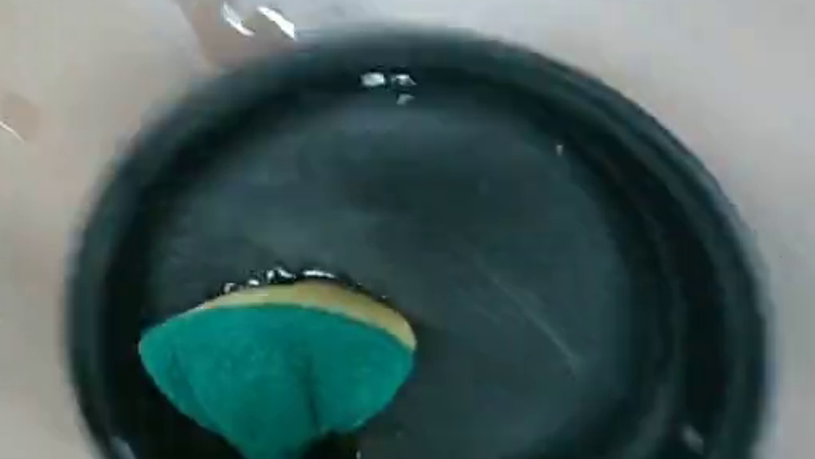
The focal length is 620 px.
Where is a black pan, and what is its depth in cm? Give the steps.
Location: (563, 258)
Endpoints: (88, 225), (766, 362)
Span in the image = √((766 - 88)² + (362 - 225)²) = 692 px
True span ≈ 16.1 cm
Depth = focal length · true span / span in the image = 620 · 16.1 / 692 = 14.4 cm
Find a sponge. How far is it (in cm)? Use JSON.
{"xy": [275, 368], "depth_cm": 13.5}
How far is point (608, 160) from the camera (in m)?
0.134
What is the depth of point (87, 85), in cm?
16.3
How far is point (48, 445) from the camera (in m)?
0.208
